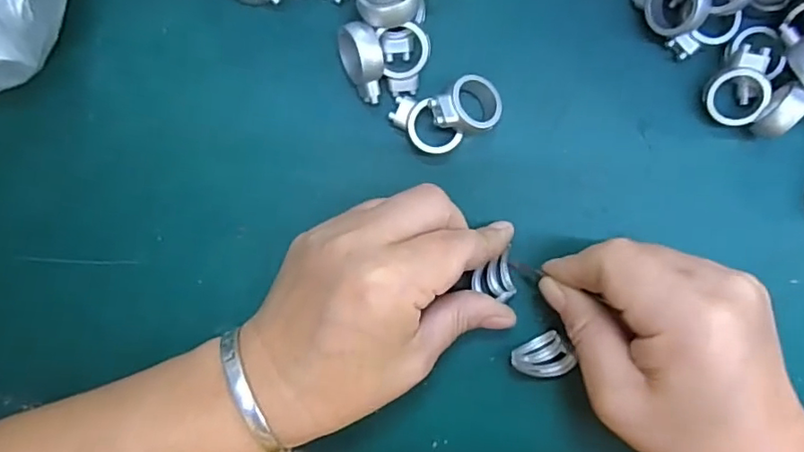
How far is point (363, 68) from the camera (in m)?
0.239
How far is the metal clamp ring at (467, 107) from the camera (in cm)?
24.7
